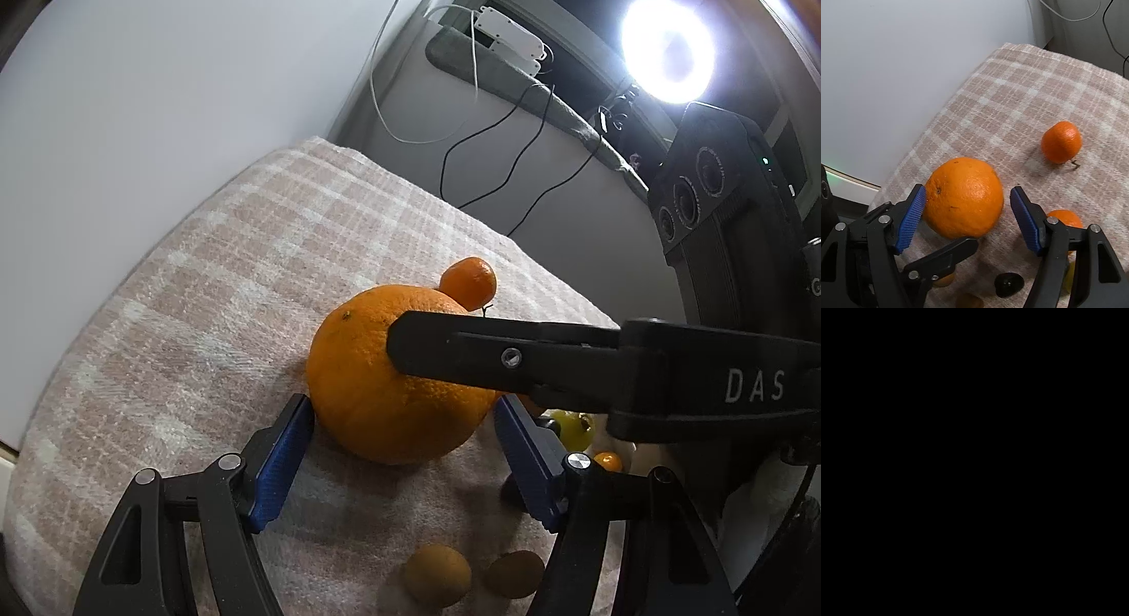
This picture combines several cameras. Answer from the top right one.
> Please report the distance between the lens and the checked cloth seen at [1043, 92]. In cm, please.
The checked cloth seen at [1043, 92] sits about 16.7cm away.
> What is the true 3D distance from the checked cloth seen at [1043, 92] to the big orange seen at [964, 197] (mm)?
About 149mm apart.
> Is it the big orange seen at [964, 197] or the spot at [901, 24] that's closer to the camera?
The big orange seen at [964, 197] is in front.
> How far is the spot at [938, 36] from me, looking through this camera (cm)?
Looks like 18.1cm.
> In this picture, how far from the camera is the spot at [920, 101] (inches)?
8.8in from the camera.
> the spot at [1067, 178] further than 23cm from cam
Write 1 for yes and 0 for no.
0
